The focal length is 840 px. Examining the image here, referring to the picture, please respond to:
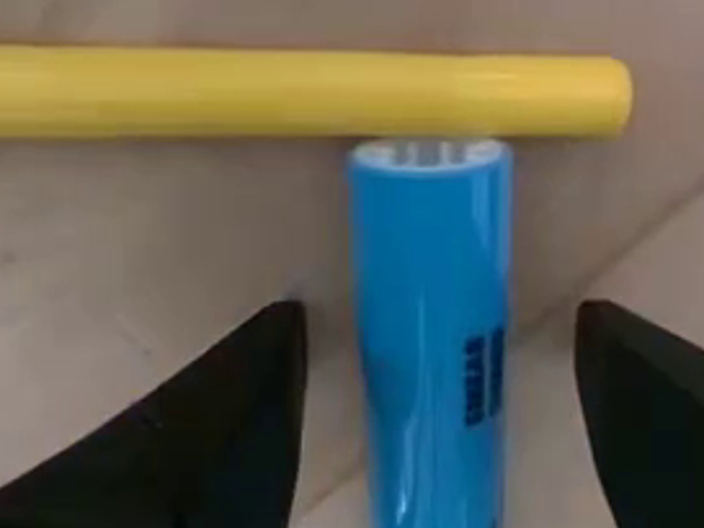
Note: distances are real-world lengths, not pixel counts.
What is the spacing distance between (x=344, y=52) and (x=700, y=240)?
0.052m

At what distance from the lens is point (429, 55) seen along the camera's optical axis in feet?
0.310

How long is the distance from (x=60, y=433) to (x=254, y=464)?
0.045 meters

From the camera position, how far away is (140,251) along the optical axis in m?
0.104

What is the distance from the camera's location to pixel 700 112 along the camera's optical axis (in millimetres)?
100

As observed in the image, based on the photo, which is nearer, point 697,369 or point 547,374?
point 697,369

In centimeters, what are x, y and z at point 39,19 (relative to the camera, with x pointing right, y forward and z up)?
(-3.5, 9.2, 2.7)

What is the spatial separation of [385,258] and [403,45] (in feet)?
0.084

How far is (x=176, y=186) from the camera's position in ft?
0.330

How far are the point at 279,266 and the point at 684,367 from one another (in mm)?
49

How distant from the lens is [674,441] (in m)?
0.081

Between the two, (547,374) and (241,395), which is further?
(547,374)

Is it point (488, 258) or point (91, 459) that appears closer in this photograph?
point (91, 459)

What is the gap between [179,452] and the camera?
0.224ft

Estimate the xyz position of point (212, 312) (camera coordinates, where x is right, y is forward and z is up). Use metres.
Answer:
(-0.018, 0.107, -0.006)

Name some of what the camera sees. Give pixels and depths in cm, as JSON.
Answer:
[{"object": "blue marker", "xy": [431, 372], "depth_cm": 9.3}, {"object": "yellow marker", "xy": [78, 96], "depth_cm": 9.1}]

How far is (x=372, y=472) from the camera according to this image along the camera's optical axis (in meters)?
0.104

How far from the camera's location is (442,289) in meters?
0.089
